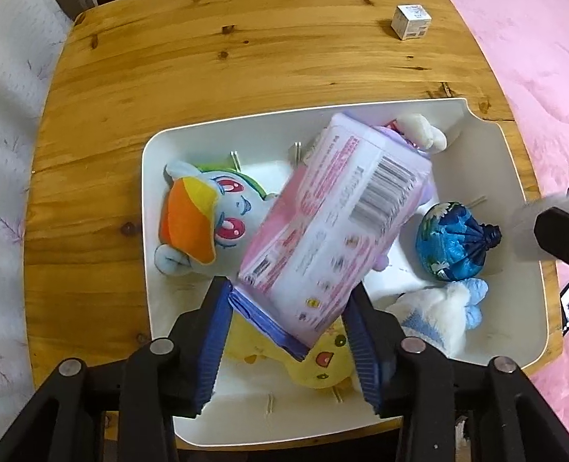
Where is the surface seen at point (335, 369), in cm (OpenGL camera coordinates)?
(3.9, -10.8, -22.6)

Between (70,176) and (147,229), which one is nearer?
(147,229)

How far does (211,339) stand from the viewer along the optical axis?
0.09 metres

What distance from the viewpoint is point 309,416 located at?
217mm

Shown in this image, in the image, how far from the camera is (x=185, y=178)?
233 millimetres

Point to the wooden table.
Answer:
[230, 31]

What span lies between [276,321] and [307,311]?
1.2 cm

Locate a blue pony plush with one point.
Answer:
(203, 217)

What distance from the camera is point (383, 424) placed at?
25.9cm

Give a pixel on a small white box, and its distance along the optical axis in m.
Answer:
(410, 20), 0.313 m

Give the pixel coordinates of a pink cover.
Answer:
(566, 42)

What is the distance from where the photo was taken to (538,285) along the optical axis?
0.20 m

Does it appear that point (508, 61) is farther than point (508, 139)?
Yes

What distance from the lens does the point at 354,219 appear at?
9.6 centimetres

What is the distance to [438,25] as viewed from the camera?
35.7 cm

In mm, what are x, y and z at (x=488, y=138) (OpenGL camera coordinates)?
(192, 82, -243)

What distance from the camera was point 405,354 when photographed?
0.07 metres

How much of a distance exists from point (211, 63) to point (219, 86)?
0.04 m

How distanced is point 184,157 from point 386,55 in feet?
0.92

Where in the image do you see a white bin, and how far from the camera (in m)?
(501, 307), 0.255 m

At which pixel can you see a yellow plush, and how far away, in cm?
(319, 359), 22.5 cm

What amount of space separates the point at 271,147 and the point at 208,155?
5.8 centimetres

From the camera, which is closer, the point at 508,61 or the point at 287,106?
the point at 287,106
